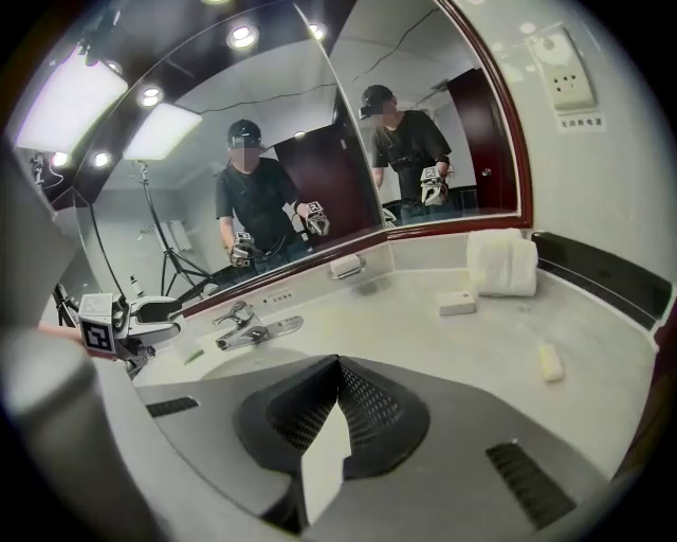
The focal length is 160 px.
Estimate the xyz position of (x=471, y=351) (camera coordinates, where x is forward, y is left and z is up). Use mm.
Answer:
(186, -197, -117)

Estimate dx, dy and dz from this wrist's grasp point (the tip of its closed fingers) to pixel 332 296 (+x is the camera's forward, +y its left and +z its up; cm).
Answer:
(37.5, 1.6, -1.7)

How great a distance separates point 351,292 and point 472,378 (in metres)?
0.35

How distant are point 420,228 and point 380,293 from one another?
20.4 cm

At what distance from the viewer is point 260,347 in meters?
0.36

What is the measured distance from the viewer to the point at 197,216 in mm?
1489

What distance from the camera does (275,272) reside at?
0.45m

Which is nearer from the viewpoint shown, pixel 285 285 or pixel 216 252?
pixel 285 285

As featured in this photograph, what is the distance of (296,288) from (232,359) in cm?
27.0

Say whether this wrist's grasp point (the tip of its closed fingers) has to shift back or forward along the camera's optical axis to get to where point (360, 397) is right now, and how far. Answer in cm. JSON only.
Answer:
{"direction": "back", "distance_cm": 2.6}

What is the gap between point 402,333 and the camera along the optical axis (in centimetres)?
27.4

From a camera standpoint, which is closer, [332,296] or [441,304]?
[441,304]

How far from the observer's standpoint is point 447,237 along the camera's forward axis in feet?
1.16

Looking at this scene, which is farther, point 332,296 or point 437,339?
point 332,296

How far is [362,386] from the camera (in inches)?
3.15

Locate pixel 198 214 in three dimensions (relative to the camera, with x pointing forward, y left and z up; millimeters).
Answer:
(1482, 1712, 721)

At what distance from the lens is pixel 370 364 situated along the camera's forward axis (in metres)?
0.10

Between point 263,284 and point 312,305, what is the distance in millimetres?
160

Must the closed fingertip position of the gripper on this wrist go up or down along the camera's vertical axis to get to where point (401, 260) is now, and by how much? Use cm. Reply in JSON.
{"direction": "up", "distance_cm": 9.2}

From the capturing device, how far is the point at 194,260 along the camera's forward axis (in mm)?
1643

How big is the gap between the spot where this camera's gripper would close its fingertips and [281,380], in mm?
43

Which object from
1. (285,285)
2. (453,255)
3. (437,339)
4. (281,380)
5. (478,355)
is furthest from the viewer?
(285,285)

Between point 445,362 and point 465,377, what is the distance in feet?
0.12

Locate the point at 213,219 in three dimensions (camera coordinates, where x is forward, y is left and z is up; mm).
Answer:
(1528, 1491, 639)

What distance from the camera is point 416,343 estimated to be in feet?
0.80

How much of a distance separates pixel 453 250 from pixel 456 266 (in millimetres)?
48

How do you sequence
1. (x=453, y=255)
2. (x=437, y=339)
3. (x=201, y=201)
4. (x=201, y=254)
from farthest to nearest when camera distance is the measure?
(x=201, y=254) → (x=201, y=201) → (x=453, y=255) → (x=437, y=339)
